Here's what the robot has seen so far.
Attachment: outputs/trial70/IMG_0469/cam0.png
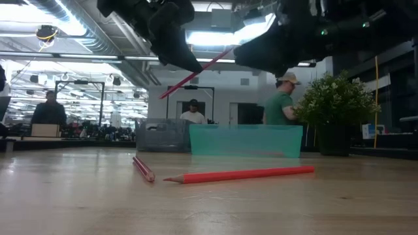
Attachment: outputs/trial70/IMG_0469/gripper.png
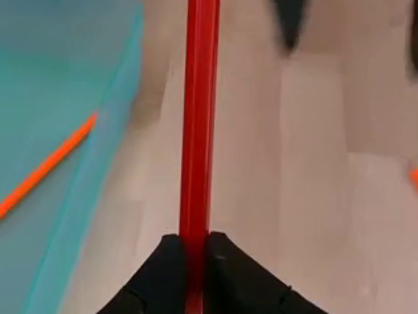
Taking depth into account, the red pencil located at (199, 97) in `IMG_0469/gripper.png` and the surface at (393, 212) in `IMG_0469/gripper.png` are 24 centimeters apart.
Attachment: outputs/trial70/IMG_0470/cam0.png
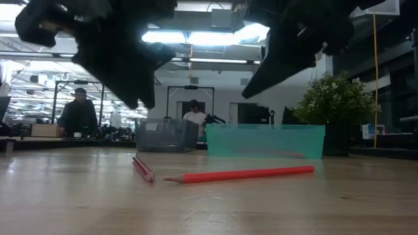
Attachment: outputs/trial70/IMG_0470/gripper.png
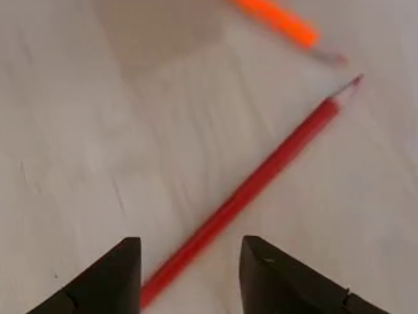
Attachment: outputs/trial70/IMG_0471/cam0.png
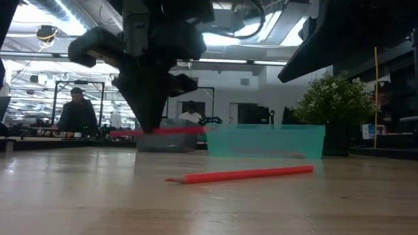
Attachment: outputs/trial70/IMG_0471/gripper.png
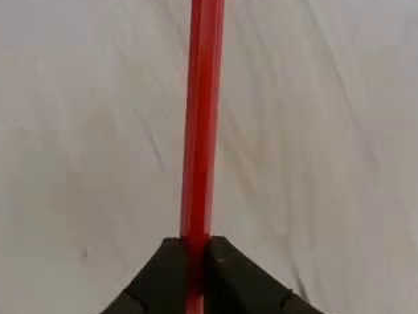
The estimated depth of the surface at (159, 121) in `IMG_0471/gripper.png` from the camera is 14 centimeters.
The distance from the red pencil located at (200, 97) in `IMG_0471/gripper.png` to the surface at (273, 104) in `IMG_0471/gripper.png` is 6 centimeters.
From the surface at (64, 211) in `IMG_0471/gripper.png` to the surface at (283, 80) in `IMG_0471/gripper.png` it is 9 centimeters.
